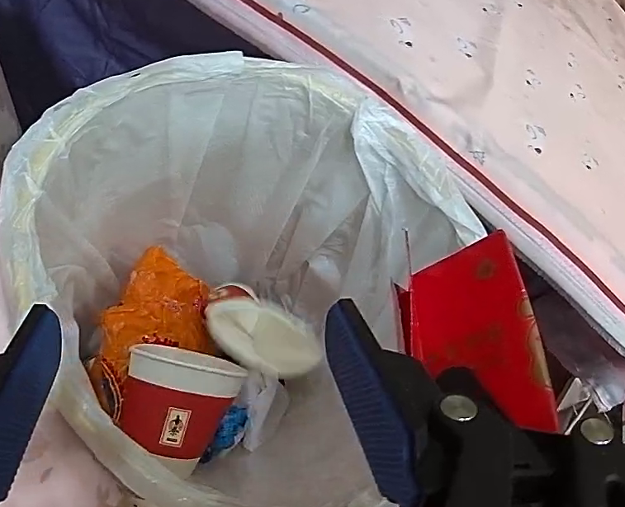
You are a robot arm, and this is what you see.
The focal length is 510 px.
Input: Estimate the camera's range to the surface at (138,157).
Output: Somewhere near 29.4 centimeters.
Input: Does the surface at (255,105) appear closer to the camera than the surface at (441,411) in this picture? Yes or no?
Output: no
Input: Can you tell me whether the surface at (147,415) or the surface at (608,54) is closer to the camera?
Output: Looks like the surface at (147,415).
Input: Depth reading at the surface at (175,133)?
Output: The camera is 30.1 centimeters from the surface at (175,133).
